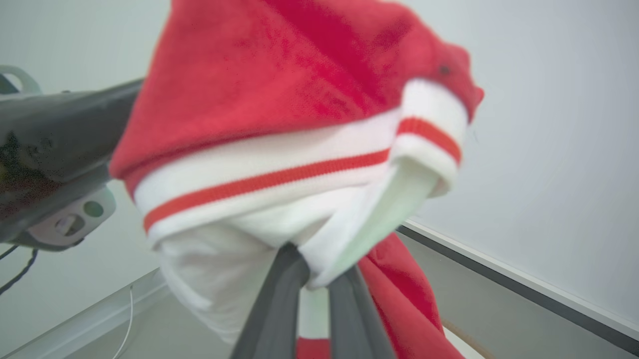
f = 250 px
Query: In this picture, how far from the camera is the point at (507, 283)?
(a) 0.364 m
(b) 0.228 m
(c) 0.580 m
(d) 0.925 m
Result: (c) 0.580 m
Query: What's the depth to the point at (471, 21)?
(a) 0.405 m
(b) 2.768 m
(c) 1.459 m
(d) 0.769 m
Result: (a) 0.405 m
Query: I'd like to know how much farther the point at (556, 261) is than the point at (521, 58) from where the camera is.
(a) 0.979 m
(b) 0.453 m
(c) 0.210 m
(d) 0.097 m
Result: (d) 0.097 m
